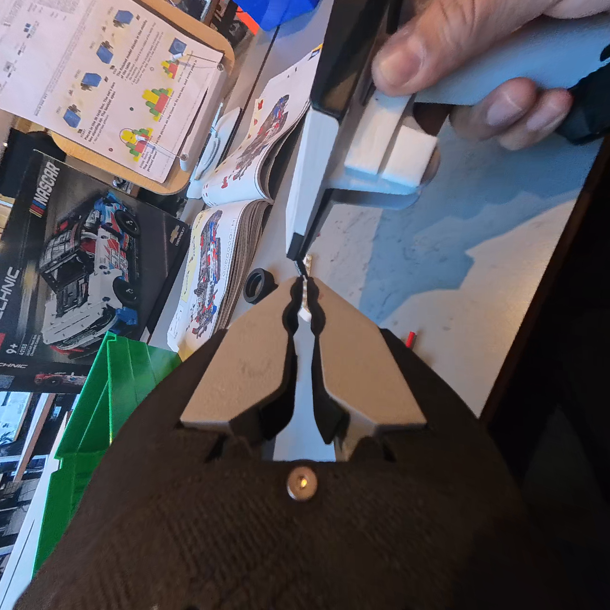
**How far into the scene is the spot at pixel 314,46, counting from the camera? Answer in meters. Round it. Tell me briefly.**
The distance between the lens and the spot at pixel 314,46 is 0.40 meters.

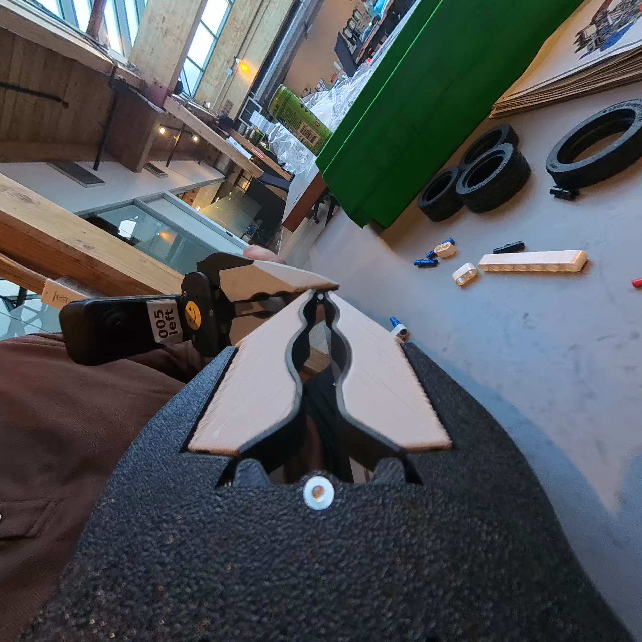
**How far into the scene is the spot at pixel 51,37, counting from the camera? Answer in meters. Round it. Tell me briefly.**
The distance between the lens and the spot at pixel 51,37 is 2.58 meters.

